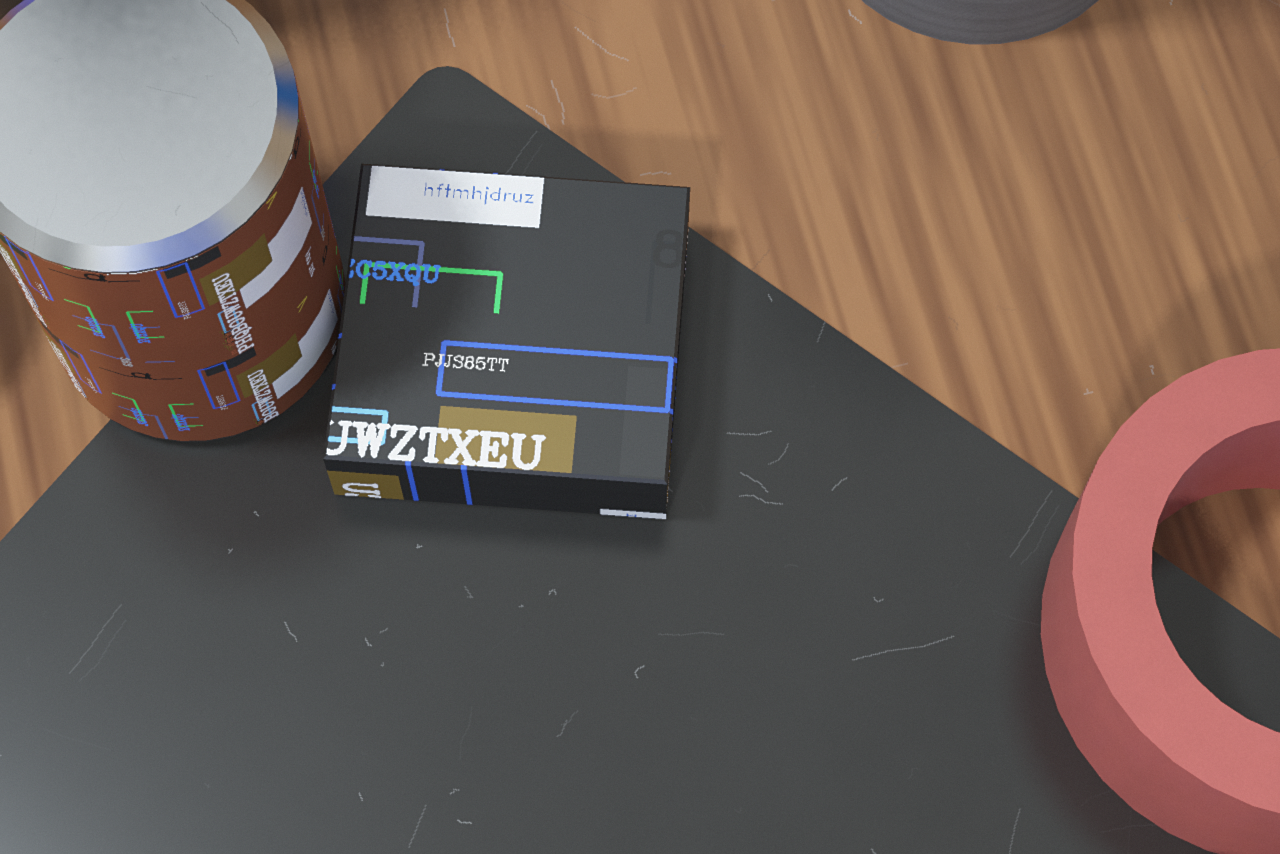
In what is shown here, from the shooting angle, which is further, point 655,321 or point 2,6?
point 2,6

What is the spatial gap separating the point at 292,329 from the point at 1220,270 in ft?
0.775

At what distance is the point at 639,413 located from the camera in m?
0.615

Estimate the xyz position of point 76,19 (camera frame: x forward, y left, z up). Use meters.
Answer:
(0.558, 0.122, 0.088)

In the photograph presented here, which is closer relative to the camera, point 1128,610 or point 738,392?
point 1128,610

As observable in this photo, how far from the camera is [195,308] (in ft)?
1.855

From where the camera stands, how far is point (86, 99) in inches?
21.70

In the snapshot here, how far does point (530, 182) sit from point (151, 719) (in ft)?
0.522

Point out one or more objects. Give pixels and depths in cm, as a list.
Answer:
- box (509,341): 62.2 cm

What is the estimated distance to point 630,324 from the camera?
0.624 metres

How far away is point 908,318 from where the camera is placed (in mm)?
654

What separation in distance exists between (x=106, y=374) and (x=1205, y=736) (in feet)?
0.863

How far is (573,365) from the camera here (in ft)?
2.033

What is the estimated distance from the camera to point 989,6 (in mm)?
664

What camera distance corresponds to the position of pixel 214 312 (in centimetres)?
57.1

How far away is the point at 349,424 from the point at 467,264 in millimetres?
50

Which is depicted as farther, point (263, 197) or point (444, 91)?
point (444, 91)

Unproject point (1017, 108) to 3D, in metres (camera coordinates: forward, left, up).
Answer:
(0.676, -0.099, 0.083)
